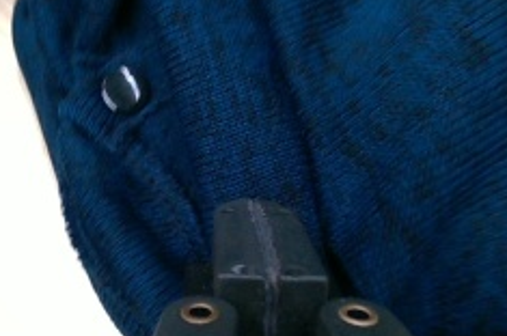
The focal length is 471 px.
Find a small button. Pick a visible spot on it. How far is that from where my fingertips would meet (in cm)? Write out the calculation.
Where the fingertips would meet: at (241, 229), depth ≈ 11.2 cm
Small button: at (122, 87), depth ≈ 14.9 cm
Forward = object depth - fingertip depth = 14.9 - 11.2 = 3.7 cm
Right of the fingertips ≈ -3.5 cm
Down from the fingertips ≈ -4.3 cm
Straight-line distance = sqrt(forward^2 + right^2 + down^2) = sqrt(3.7^2 + (-3.5)^2 + (-4.3)^2) = 6.7 cm
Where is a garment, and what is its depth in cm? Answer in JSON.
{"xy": [415, 106], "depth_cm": 12.0}
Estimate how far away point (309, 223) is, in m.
0.11
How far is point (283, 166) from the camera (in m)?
0.12
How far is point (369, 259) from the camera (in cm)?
10.5
